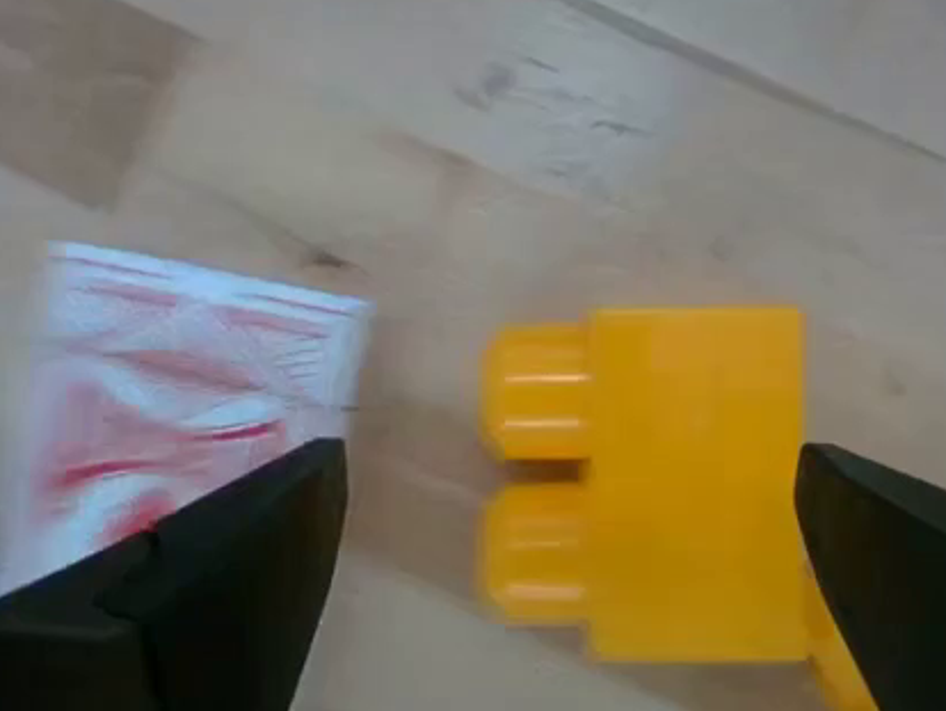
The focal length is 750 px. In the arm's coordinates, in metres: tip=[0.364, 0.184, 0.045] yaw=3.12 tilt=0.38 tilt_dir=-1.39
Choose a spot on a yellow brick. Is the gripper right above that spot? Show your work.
Yellow brick: at (654, 490)
Spot straight below the gripper: (572, 442)
Offset right in the picture ≈ 0.014 m
Offset up in the picture ≈ -0.008 m
Picture right, in the arm's axes = (cos(yaw), sin(yaw)) = (cos(3.12), sin(3.12)) = (-1.000, 0.022)
Picture up, in the arm's axes = (-sin(yaw), cos(yaw)) = (-0.022, -1.000)
Move = offset right × picture right + offset up × picture up = 0.014 × (-1.000, 0.022) + (-0.008) × (-0.022, -1.000) = (-0.014, 0.008) m
New position = tip + move = (0.364, 0.184) + (-0.014, 0.008) = (0.350, 0.192) m
Distance to move = √((-0.014)² + 0.008²) = 0.016 m
Lined up (within 0.02 m)? 0.016 < 0.02, so yes
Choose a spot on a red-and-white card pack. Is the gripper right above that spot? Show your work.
Red-and-white card pack: at (186, 408)
Spot straight below the gripper: (572, 442)
Offset right in the picture ≈ -0.078 m
Offset up in the picture ≈ 0.005 m
Picture right, in the arm's axes = (cos(yaw), sin(yaw)) = (cos(3.12), sin(3.12)) = (-1.000, 0.022)
Picture up, in the arm's axes = (-sin(yaw), cos(yaw)) = (-0.022, -1.000)
Move = offset right × picture right + offset up × picture up = -0.078 × (-1.000, 0.022) + 0.005 × (-0.022, -1.000) = (0.078, -0.007) m
New position = tip + move = (0.364, 0.184) + (0.078, -0.007) = (0.442, 0.177) m
Distance to move = √(0.078² + (-0.007)²) = 0.078 m
Lined up (within 0.02 m)? 0.078 ≥ 0.02, so no
